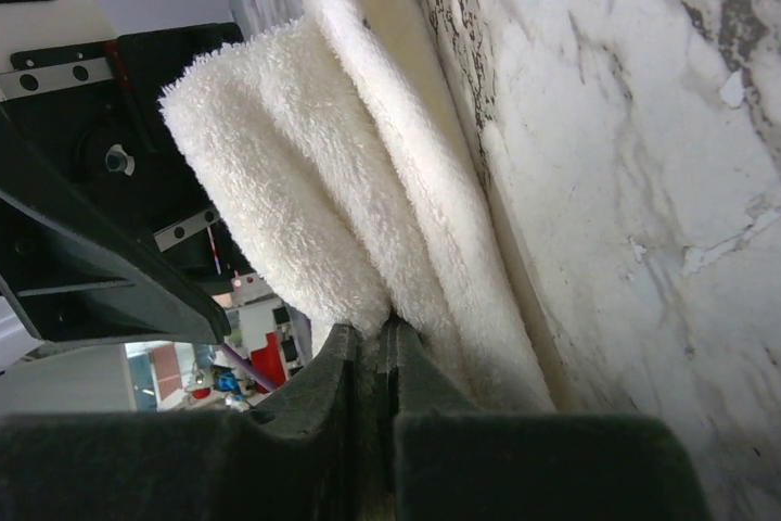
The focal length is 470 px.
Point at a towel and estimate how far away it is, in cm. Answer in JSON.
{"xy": [311, 118], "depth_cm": 12.2}
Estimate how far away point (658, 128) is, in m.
0.07
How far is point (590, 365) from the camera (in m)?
0.10
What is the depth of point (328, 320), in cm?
12.6
